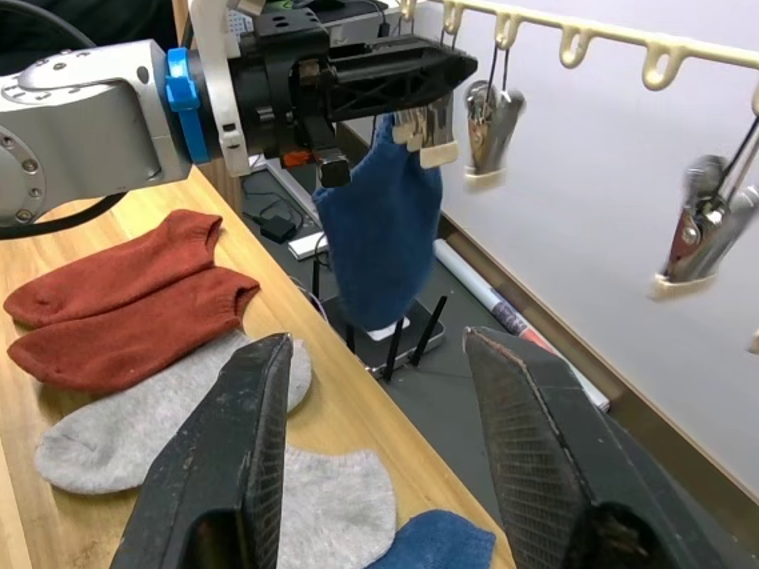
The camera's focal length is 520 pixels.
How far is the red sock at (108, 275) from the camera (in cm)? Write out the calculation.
Physical size ≈ 19.1 cm
Endpoints: (15, 318), (219, 226)
Apparent size = √((219 − 15)² + (318 − 226)²) = 224 px
Depth = focal length × physical size / apparent size = 520 × 19.1 / 224 = 44.3 cm
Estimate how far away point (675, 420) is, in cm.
101.3
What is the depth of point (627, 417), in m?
1.090
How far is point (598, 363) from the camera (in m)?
1.117
